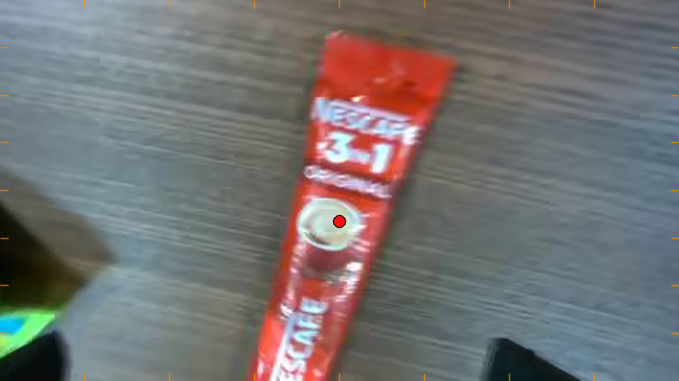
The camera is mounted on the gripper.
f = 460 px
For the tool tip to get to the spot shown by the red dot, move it 1 inch right, 0 inches up and 2 inches forward.
